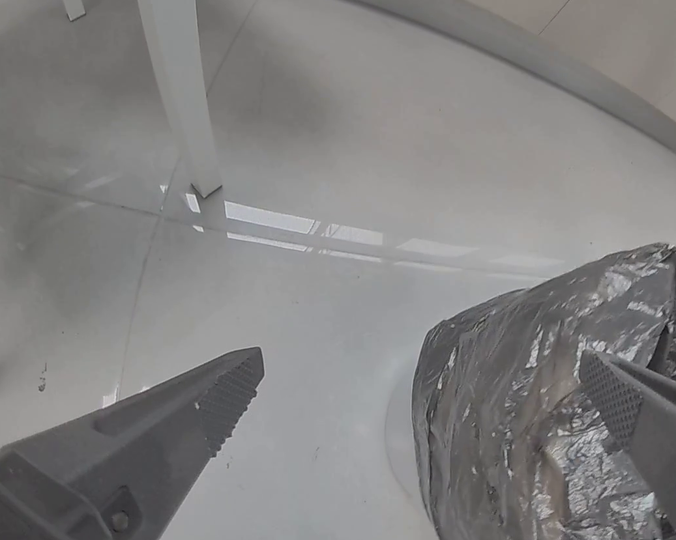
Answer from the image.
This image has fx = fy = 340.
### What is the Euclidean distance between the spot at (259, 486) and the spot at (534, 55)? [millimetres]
I'd say 819 mm.

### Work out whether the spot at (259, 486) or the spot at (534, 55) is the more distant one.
The spot at (534, 55), by depth.

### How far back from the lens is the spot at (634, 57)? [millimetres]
Approximately 397 mm.

